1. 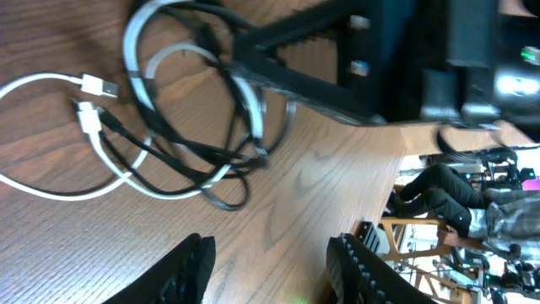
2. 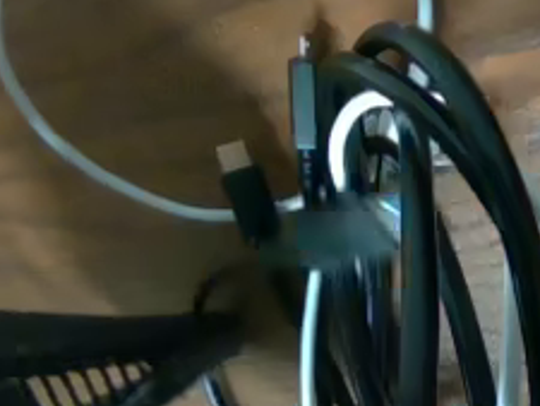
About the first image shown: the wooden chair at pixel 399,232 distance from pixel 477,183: 64.5 cm
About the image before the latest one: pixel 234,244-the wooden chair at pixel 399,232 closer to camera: pixel 234,244
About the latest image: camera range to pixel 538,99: 15.8 cm
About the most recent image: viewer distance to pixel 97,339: 21.5 cm
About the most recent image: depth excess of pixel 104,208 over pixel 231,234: 3.5 cm
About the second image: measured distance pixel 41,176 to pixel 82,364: 9.1 cm
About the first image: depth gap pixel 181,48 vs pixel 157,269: 22.6 cm
